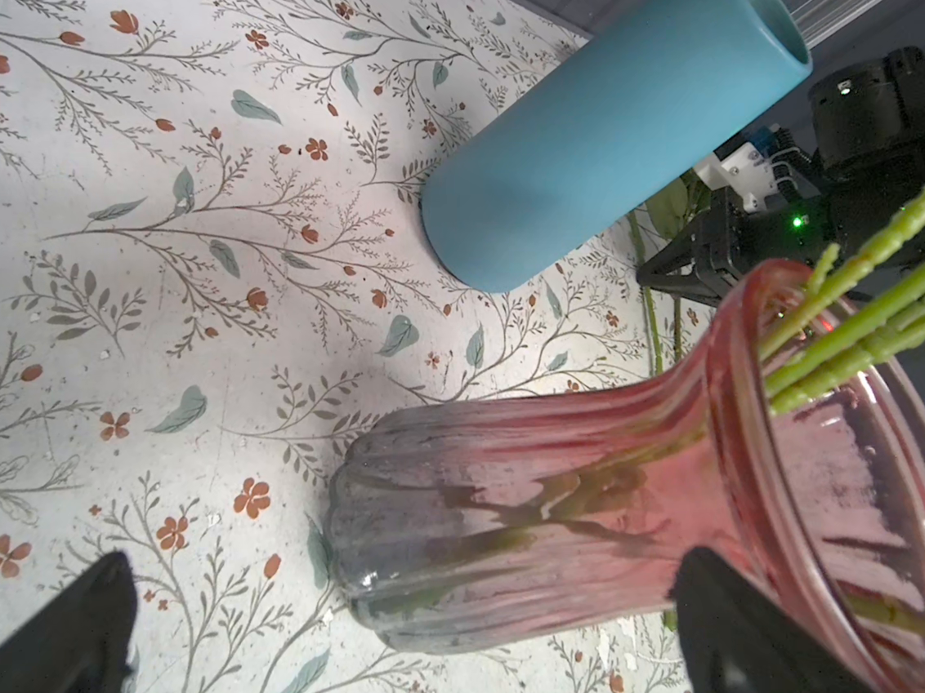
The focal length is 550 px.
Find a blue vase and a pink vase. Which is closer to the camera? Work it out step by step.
Blue vase: at (695, 64), depth ~ 24.3 cm
Pink vase: at (521, 516), depth ~ 18.4 cm
Comparison: 18.4 < 24.3
Closer to the camera: pink vase
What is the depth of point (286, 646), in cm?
24.1
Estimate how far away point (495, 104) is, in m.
0.49
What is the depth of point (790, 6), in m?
0.68
